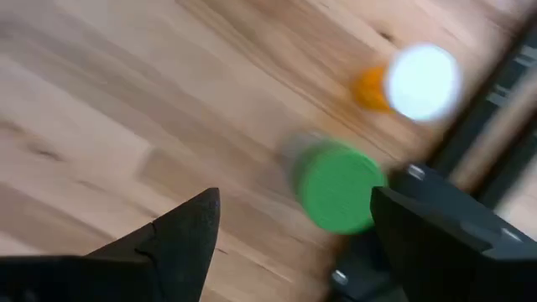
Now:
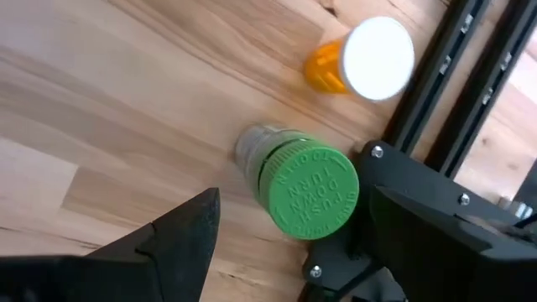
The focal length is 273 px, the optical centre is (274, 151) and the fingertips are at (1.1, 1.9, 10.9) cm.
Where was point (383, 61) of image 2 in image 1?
[426, 85]
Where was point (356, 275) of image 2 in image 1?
[374, 288]
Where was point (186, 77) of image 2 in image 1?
[249, 83]
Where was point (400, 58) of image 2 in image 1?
[444, 83]
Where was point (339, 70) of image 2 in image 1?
[384, 91]
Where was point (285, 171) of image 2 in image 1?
[321, 174]
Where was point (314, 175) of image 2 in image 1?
[346, 177]
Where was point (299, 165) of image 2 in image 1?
[334, 169]
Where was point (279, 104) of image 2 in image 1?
[326, 116]
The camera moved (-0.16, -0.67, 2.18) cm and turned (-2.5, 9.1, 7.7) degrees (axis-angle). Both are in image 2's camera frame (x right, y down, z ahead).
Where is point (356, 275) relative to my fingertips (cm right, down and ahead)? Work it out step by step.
Same point in image 1: (374, 288)
Lens distortion: small
Corrected for the turn = (374, 288) rotated by (2.5, -9.1, -7.7) degrees = (341, 257)
Shift in y = 257 − 275 = -18 px
Pixels from centre = 257 − 151 = 106 px
Depth = (focal length × move down − pixels from centre × move ahead) / shift = (273 × (-0.67) − 106 × 2.18) / (-18) = (-182.91 − 231.08) / (-18) = -413.99 / (-18) = 23.0 cm
Right of the camera ≈ 6.9 cm
Down from the camera ≈ 10.6 cm
Offset = (right, down, depth) − fingertips = (6.9, 10.6, 23.0) − (1.1, 1.9, 10.9) = (5.8, 8.7, 12.1) cm
Between the fingers? no
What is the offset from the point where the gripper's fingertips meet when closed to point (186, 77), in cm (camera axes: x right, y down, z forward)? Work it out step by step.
Same point in image 1: (249, 83)
Lens distortion: small
Corrected for the turn = (249, 83) rotated by (2.5, -9.1, -7.7) degrees = (194, 75)
Shift in x = 194 − 186 = 8 px, too small to triangulate
Depth ≈ 18.7 cm
Right of the camera = (x − centre x) × depth / focal length = (186 − 274) × 18.7 / 273 = -6.0 cm
Down from the camera = (y − centre y) × depth / focal length = (77 − 151) × 18.7 / 273 = -5.1 cm
Offset = (right, down, depth) − fingertips = (-6.0, -5.1, 18.7) − (1.1, 1.9, 10.9) = (-7.1, -7.0, 7.8) cm
Between the fingers? no
